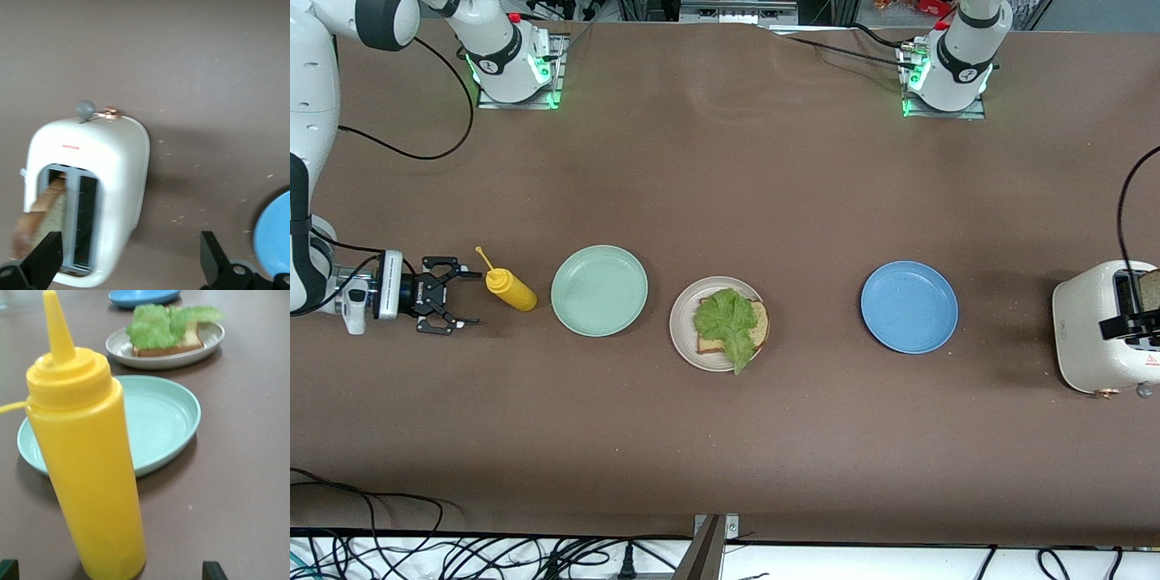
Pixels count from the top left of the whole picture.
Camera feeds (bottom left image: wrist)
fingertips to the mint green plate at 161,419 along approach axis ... 20.9 cm.
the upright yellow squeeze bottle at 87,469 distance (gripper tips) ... 5.5 cm.
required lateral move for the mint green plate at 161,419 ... Right.
